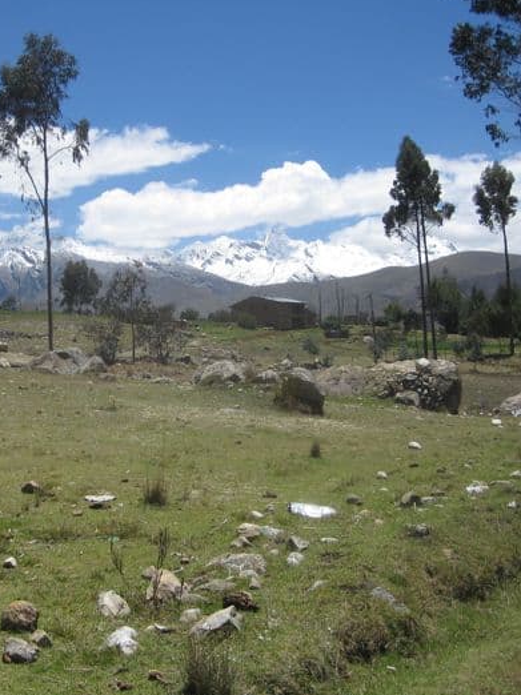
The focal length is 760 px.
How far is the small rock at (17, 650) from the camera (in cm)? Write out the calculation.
Edge pixels: (2, 651), (38, 650)
True size: about 28.5 cm
Size in the image = sqrt((38 - 2)^2 + (651 - 650)^2) = 36 px
Depth = focal length * true size / size in the image = 760 * 28.5 / 36 = 601.7 cm
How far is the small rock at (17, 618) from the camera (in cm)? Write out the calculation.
Edge pixels: (0, 616), (39, 616)
True size: about 33.9 cm
Size in the image = 39 - 0 = 39 px
Depth = focal length * true size / size in the image = 760 * 33.9 / 39 = 660.6 cm
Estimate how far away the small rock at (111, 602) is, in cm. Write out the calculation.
Edge pixels: (97, 604), (129, 605)
True size: about 29.4 cm
Size in the image = sqrt((129 - 97)^2 + (605 - 604)^2) = 32 px
Depth = focal length * true size / size in the image = 760 * 29.4 / 32 = 698.2 cm
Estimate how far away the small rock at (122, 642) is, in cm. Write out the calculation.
Edge pixels: (105, 641), (138, 641)
True size: about 27.9 cm
Size in the image = 138 - 105 = 33 px
Depth = focal length * true size / size in the image = 760 * 27.9 / 33 = 642.5 cm
